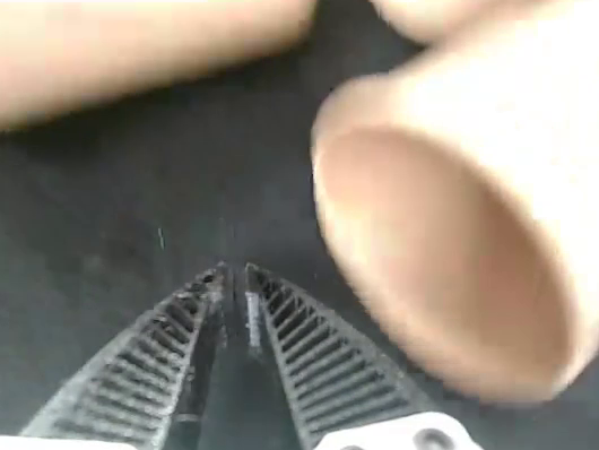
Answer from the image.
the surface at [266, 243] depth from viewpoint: 0.147 metres.
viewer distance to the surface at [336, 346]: 0.101 metres.
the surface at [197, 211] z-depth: 0.143 metres.
